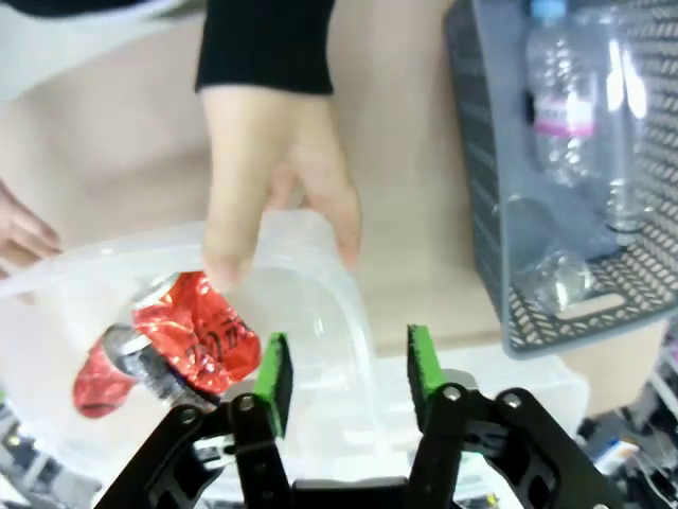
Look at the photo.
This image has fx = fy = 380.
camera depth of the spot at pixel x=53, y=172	14.0 in
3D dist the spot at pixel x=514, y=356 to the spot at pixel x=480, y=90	8.3 in
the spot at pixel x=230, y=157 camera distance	6.3 in
